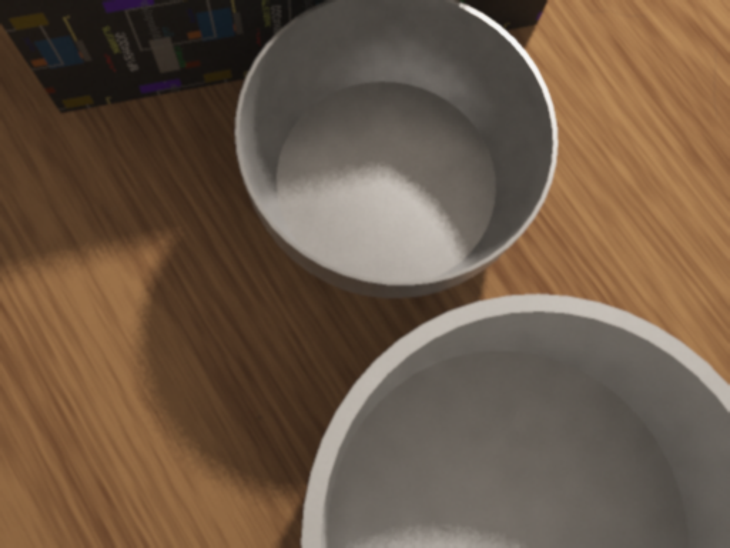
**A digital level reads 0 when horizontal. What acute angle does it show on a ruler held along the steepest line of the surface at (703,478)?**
about 87 degrees

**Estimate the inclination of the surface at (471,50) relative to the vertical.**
about 7 degrees

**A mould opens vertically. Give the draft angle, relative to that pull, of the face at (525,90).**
about 3 degrees

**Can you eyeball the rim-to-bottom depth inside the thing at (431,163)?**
about 1.7 inches

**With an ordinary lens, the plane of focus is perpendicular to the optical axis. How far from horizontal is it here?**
about 16 degrees

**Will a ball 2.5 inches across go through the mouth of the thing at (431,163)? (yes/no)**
yes

